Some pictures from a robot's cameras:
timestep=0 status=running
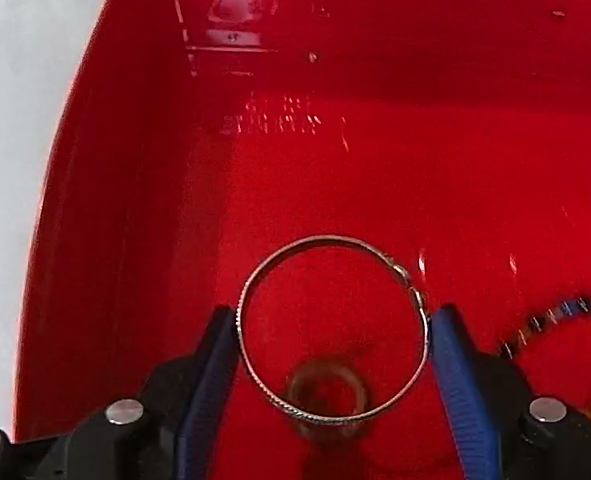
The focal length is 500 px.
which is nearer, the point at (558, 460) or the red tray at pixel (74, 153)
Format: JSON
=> {"estimate": "point at (558, 460)"}
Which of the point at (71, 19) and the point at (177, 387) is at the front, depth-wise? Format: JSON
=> {"estimate": "point at (177, 387)"}
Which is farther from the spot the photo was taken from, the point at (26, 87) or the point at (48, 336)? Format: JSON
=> {"estimate": "point at (26, 87)"}
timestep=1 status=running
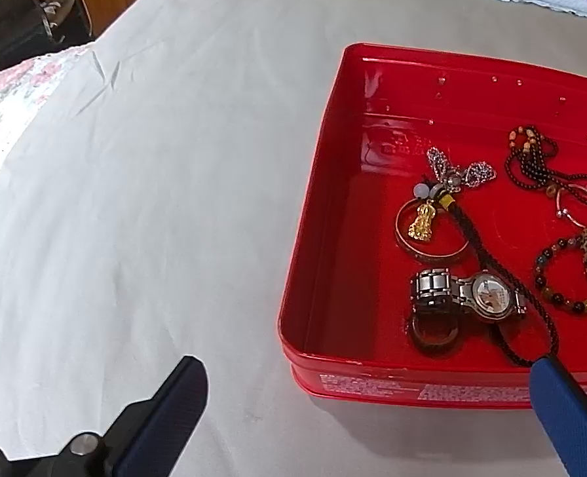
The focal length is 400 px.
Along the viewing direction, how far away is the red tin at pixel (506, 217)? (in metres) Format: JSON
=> {"estimate_m": 0.244}
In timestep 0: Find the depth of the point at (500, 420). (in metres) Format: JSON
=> {"estimate_m": 0.076}
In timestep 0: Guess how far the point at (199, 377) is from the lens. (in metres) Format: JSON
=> {"estimate_m": 0.093}
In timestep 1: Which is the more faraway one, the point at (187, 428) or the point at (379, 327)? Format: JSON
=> {"estimate": "point at (379, 327)"}
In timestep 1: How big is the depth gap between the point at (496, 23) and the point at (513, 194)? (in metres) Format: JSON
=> {"estimate_m": 0.164}
